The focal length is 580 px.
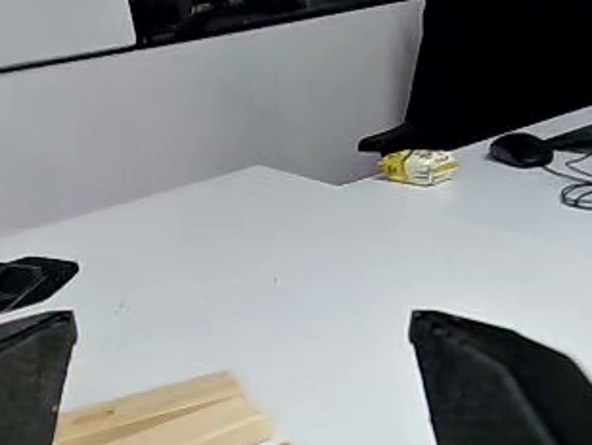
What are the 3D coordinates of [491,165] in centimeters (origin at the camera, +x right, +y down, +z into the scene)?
(29.0, -8.1, 90.6)

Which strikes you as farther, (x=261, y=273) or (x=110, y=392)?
(x=261, y=273)

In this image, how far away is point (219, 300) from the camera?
58.4 centimetres

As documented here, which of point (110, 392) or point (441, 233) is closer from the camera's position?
point (110, 392)

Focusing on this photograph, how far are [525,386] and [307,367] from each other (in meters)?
0.396

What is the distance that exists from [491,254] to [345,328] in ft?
0.655

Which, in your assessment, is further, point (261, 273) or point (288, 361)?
point (261, 273)

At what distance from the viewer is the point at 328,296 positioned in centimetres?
56.3

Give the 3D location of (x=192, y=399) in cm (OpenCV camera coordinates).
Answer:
(-7.4, 12.6, 39.8)

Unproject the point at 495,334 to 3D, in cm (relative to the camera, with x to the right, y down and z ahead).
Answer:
(2.9, 1.6, 8.4)

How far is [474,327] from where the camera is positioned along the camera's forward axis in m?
0.090

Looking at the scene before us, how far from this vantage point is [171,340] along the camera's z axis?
518 mm

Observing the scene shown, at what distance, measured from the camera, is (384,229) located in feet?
2.353

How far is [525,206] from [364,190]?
8.88 inches

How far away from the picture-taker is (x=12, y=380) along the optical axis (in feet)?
0.246

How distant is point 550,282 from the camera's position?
0.541m

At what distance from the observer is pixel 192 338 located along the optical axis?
51.4 centimetres

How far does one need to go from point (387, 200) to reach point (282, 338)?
37.1cm

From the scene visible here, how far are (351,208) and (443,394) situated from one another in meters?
0.716

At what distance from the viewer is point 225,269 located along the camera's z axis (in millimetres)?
651

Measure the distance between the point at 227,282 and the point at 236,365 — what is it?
163mm
